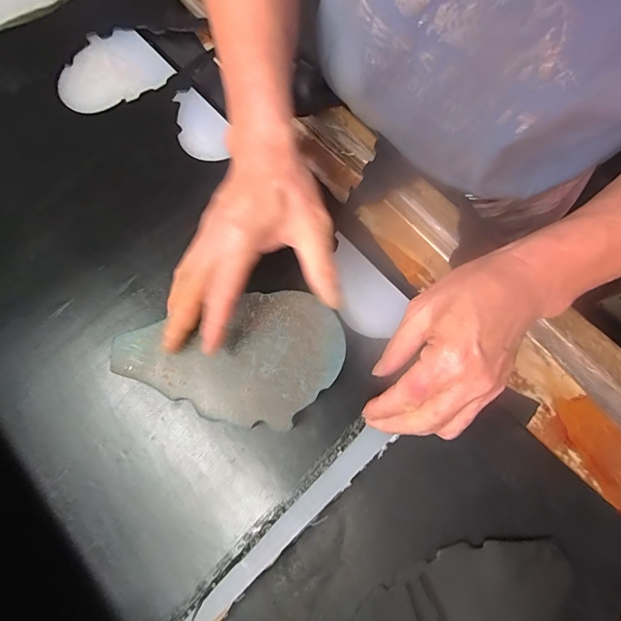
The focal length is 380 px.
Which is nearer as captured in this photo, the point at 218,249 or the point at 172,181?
the point at 218,249

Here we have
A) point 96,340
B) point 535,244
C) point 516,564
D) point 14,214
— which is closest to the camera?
point 535,244

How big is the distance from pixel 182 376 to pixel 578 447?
1.063 feet

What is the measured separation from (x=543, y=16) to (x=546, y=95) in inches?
1.86

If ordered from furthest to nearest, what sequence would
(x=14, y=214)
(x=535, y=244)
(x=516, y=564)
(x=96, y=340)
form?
(x=14, y=214)
(x=96, y=340)
(x=516, y=564)
(x=535, y=244)

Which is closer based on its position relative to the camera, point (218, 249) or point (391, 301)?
point (218, 249)

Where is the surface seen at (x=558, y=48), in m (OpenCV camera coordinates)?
(0.124, -0.131, 0.179)

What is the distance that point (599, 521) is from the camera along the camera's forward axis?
294 mm

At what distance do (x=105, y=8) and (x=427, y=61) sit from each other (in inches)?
15.36

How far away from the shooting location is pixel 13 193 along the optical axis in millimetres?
377

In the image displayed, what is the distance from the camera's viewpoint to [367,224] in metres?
0.371

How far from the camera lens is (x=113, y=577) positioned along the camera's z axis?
30.0 cm

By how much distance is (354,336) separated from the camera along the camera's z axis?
0.319 metres

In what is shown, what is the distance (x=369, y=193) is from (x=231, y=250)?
0.602 ft

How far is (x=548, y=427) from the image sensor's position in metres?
0.315

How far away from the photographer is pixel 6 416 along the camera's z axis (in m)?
0.335

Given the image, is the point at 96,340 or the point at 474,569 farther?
the point at 96,340

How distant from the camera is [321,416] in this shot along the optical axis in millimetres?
309

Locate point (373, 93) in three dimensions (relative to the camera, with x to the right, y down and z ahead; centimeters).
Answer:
(5.2, -18.1, 30.7)

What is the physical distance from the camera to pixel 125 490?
31.3cm

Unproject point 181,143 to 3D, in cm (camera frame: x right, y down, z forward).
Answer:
(-12.9, -16.8, 37.8)

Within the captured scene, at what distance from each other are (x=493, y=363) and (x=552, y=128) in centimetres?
15.4

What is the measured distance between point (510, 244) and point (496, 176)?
0.279 feet
